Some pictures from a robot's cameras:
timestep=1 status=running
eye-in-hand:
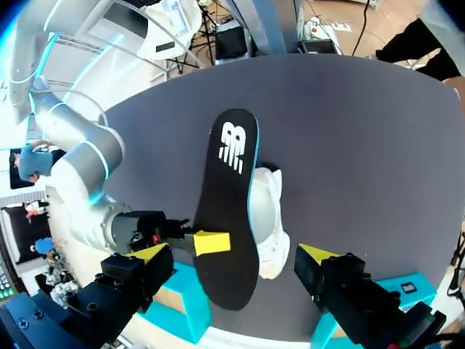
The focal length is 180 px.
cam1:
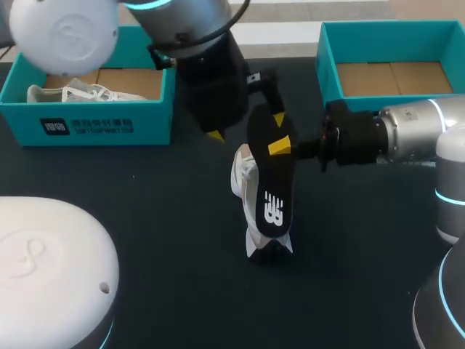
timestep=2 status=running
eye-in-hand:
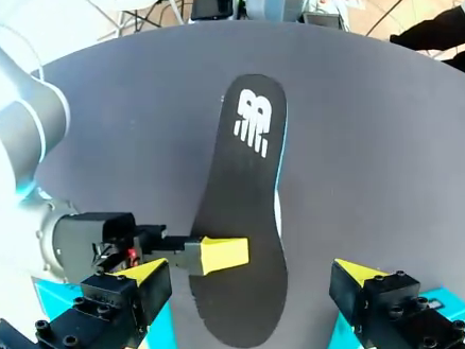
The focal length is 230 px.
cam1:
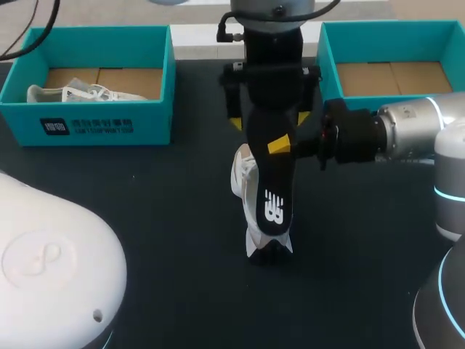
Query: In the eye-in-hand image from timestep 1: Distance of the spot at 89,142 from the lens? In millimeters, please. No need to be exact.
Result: Roughly 251 millimeters.
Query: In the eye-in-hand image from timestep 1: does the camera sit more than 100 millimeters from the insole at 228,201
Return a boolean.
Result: true
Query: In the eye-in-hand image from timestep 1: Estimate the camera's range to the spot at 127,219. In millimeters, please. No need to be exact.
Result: Looks like 208 millimeters.
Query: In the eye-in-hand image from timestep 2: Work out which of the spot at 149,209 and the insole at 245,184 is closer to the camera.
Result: The insole at 245,184 is in front.
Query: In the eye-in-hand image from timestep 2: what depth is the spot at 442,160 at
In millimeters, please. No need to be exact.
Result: Somewhere near 371 millimeters.
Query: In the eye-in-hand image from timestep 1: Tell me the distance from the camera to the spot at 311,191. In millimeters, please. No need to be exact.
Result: It's about 390 millimeters away.
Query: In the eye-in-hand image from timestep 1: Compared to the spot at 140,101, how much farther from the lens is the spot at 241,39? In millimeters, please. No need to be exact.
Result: Something like 258 millimeters.
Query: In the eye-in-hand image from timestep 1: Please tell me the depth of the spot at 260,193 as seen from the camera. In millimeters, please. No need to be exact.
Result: The spot at 260,193 sits about 356 millimeters away.
